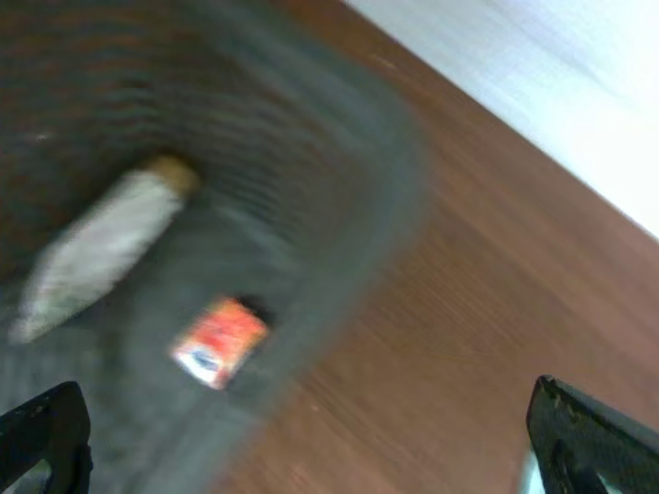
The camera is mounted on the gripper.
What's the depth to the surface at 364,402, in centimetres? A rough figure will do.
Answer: ~46 centimetres
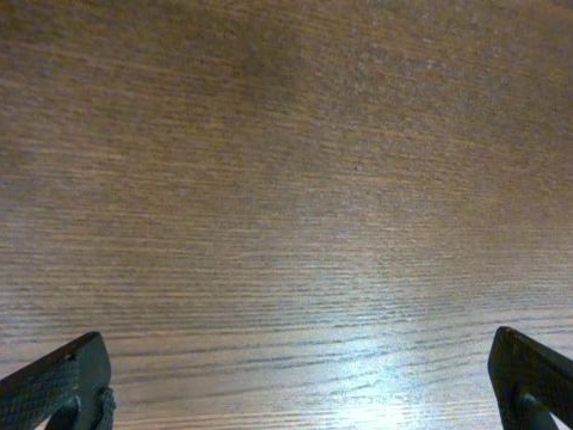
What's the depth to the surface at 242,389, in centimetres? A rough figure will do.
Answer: ~16 centimetres
